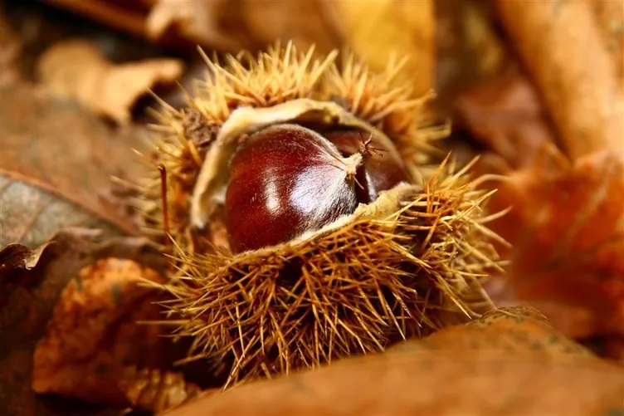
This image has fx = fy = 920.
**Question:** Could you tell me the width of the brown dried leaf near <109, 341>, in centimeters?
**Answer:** 3

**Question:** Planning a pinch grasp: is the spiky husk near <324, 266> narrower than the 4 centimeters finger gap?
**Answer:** no

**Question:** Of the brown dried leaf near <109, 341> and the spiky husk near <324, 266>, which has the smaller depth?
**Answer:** spiky husk

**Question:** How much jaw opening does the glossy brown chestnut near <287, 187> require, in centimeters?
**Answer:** 3

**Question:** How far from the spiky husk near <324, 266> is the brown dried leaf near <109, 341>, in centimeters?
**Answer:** 6

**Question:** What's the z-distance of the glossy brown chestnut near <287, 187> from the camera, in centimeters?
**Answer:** 18

